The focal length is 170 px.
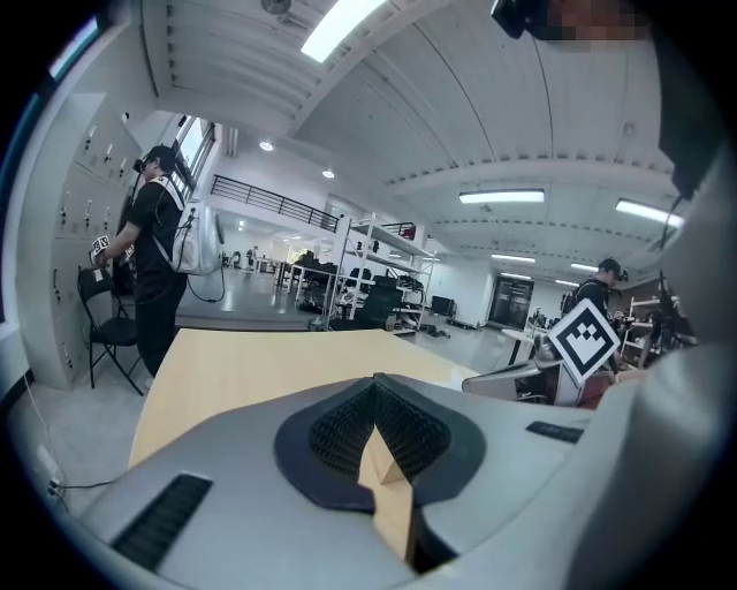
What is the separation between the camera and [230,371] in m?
0.345

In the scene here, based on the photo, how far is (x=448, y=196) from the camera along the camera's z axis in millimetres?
2781

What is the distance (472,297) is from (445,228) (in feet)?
8.049

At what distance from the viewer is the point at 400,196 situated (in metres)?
3.132

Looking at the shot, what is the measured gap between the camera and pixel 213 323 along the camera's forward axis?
1638 mm

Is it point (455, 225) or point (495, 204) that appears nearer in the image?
point (495, 204)

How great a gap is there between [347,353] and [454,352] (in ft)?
10.361

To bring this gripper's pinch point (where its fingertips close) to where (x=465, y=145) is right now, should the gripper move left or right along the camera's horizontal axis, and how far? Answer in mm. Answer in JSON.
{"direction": "right", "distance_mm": 1102}

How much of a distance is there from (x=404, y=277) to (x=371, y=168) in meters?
2.022

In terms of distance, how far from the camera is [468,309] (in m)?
5.192

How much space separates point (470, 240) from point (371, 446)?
5.441 metres

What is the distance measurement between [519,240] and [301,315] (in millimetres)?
5131

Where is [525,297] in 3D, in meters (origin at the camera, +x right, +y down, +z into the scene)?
(5.210, 0.157, 4.757)

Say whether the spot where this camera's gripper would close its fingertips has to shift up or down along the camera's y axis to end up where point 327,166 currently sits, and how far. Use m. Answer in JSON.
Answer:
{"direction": "up", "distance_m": 1.928}

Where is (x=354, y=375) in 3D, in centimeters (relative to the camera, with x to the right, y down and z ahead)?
(-5.4, 25.6, 51.2)

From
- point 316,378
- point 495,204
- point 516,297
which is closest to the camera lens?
point 316,378

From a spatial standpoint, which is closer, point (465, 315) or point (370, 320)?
point (370, 320)

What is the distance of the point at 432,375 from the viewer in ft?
1.982

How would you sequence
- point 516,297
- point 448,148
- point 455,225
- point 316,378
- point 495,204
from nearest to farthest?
point 316,378, point 448,148, point 495,204, point 455,225, point 516,297

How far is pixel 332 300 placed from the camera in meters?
2.716

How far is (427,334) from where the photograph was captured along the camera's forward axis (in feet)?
13.078

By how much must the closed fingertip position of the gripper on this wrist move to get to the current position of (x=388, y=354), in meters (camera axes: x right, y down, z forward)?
(0.067, 0.213, 0.622)

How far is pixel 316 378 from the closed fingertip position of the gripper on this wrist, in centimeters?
41.3

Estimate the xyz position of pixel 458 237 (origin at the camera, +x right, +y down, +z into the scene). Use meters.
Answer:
(2.521, -1.596, 4.591)

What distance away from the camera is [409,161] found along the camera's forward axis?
2144 millimetres

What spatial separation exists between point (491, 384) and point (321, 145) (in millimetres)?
2957

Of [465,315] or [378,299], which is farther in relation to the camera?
[465,315]
